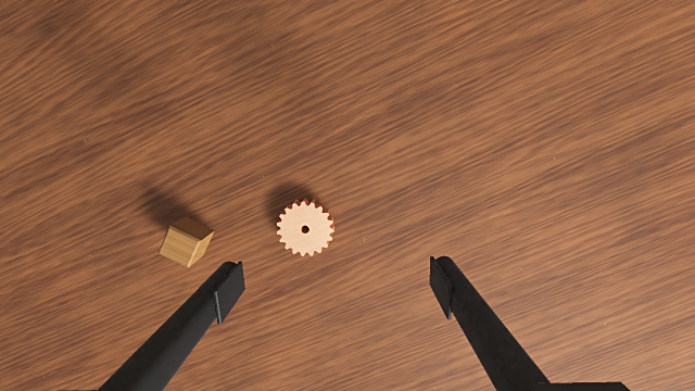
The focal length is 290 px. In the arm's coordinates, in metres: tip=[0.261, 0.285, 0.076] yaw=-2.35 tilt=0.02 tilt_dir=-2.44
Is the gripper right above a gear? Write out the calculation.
Gear: pixel (303, 235)
Spot straight below the gripper: (339, 225)
Error right in the picture ≈ -0.027 m
Error up in the picture ≈ -0.003 m
Picture right, in the arm's axes = (cos(yaw), sin(yaw)) = (cos(-2.35), sin(-2.35)) = (-0.703, -0.711)
Picture up, in the arm's axes = (-sin(yaw), cos(yaw)) = (0.711, -0.703)
Move = error right × picture right + error up × picture up = -0.027 × (-0.703, -0.711) + (-0.003) × (0.711, -0.703) = (0.017, 0.021) m
New position = tip + move = (0.261, 0.285) + (0.017, 0.021) = (0.278, 0.306) m
Distance to move = √(0.017² + 0.021²) = 0.027 m
Lined up (within 0.02 m)? 0.027 ≥ 0.02, so no
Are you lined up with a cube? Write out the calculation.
Cube: pixel (186, 241)
Spot straight below the gripper: (339, 225)
Error right in the picture ≈ -0.108 m
Error up in the picture ≈ 0.000 m
Picture right, in the arm's axes = (cos(yaw), sin(yaw)) = (cos(-2.35), sin(-2.35)) = (-0.703, -0.711)
Picture up, in the arm's axes = (-sin(yaw), cos(yaw)) = (0.711, -0.703)
Move = error right × picture right + error up × picture up = -0.108 × (-0.703, -0.711) + 0.000 × (0.711, -0.703) = (0.076, 0.077) m
New position = tip + move = (0.261, 0.285) + (0.076, 0.077) = (0.337, 0.362) m
Distance to move = √(0.076² + 0.077²) = 0.108 m
Lined up (within 0.02 m)? 0.108 ≥ 0.02, so no
